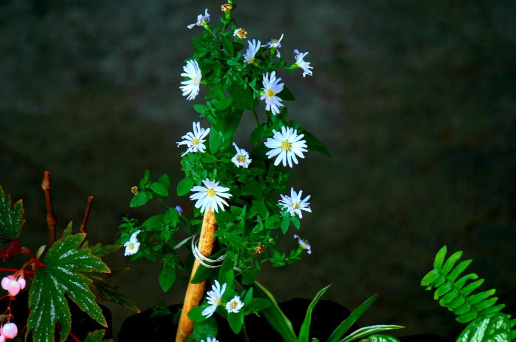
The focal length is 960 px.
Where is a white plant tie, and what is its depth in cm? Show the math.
Location: (204, 258)
Edges: (181, 241), (219, 266)
Size in the image = √((219 - 181)² + (266 - 241)²) = 45 px
True size ≈ 3.6 cm
Distance = focal length × true size / size in the image = 960 × 3.6 / 45 = 76.8 cm
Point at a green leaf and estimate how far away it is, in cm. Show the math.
Location: (224, 131)
Edges: (211, 152), (238, 109)
Size in the image = √((238 - 211)² + (152 - 109)²) = 51 px
True size ≈ 3.6 cm
Distance = focal length × true size / size in the image = 960 × 3.6 / 51 = 67.8 cm
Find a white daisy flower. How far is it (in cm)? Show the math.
Location: (271, 92)
Edges: (270, 73), (274, 114)
Size in the image = √((274 - 270)² + (114 - 73)²) = 41 px
True size ≈ 2.9 cm
Distance = focal length × true size / size in the image = 960 × 2.9 / 41 = 67.9 cm
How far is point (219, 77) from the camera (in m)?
0.677
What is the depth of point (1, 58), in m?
0.967
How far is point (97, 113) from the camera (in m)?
1.003
